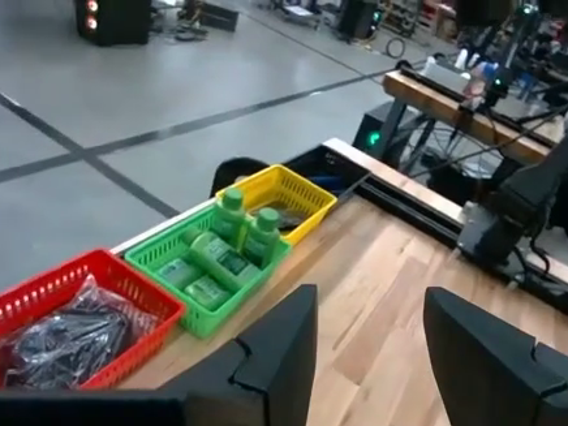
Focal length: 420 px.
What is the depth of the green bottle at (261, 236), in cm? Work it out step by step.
Actual size ≈ 6.5 cm
Edges: (252, 261), (273, 209)
Apparent size = √((273 − 252)² + (261 − 209)²) = 56 px
Depth = focal length × actual size ÷ apparent size = 420 × 6.5 ÷ 56 = 48.8 cm
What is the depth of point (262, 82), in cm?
361.5
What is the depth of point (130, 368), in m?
0.366
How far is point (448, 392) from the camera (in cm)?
9.0
